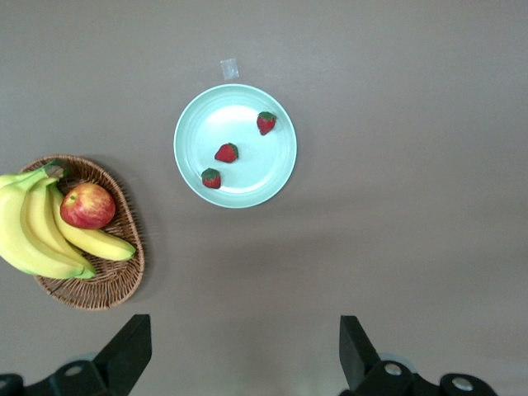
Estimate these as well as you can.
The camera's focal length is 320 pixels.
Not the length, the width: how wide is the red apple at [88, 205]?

7.4 cm.

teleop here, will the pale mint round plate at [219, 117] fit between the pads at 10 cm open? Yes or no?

No.

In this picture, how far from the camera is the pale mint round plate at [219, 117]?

52.3 cm.

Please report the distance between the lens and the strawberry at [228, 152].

51.0 cm.

